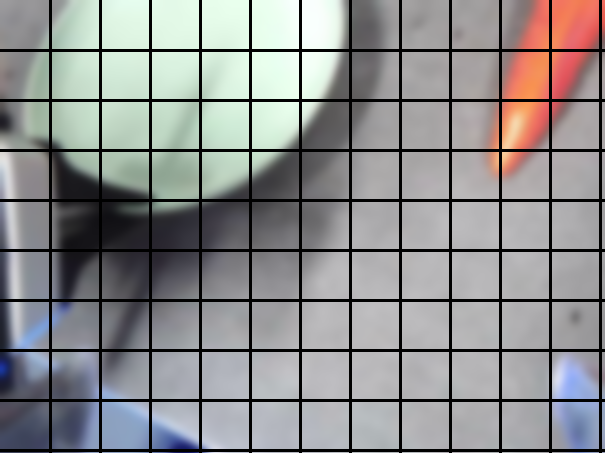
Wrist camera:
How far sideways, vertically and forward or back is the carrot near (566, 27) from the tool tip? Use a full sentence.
The arm brings its fingertips to the carrot near (566, 27) by translating the gripper 0.113 meters right, 0.054 meters up and 0.220 meters forward.
